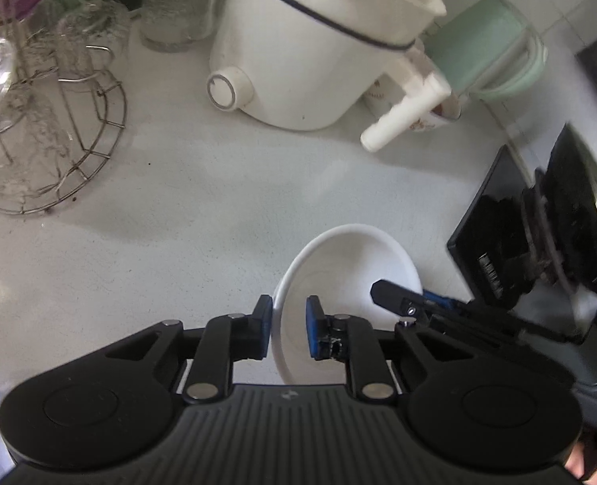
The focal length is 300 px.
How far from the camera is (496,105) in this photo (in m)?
0.597

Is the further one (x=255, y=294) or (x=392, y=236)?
(x=392, y=236)

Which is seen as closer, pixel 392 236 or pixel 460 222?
pixel 392 236

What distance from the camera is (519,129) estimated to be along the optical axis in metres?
0.580

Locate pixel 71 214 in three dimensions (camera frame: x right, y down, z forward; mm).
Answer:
(-174, -20, 181)

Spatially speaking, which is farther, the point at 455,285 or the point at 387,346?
the point at 455,285

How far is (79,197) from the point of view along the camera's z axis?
0.612ft

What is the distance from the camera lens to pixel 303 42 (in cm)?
18.1

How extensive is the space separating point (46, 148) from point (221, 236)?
0.580 ft

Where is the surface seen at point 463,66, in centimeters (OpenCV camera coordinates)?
(29.1, -30.4, 39.6)

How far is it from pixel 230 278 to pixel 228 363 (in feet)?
0.506

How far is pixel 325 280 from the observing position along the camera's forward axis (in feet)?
0.640

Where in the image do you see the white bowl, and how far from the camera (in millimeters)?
[343,270], 199 millimeters

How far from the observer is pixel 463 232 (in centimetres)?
36.0

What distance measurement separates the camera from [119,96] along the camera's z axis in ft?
0.716

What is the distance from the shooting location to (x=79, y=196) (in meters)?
0.187

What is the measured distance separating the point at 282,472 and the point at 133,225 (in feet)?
0.688

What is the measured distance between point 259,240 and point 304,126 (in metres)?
0.127
